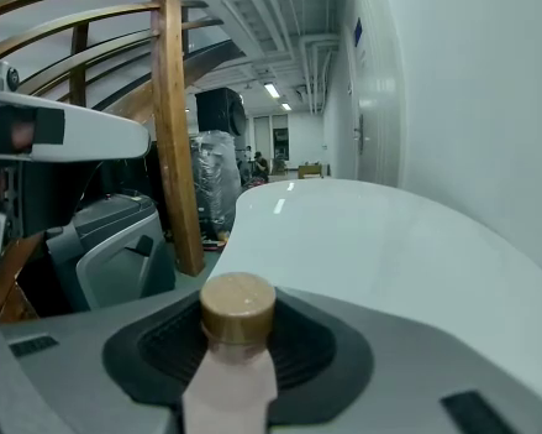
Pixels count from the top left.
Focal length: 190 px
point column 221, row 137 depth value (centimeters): 130
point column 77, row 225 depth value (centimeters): 43
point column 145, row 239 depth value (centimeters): 68
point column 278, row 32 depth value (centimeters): 138
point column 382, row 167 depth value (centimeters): 92
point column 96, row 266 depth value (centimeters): 49
